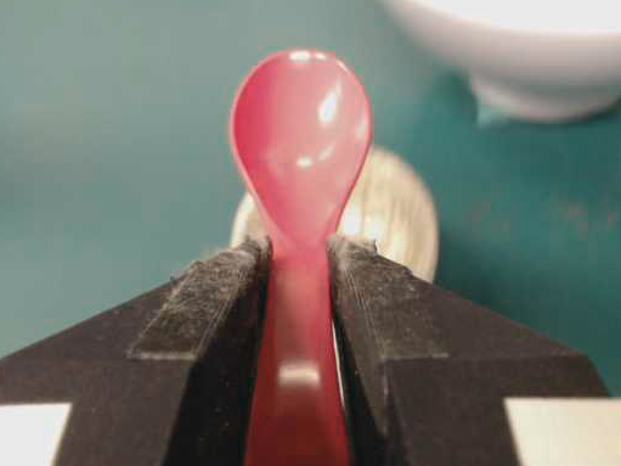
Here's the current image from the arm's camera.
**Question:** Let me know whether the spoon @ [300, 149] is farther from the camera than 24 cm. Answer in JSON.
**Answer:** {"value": false}

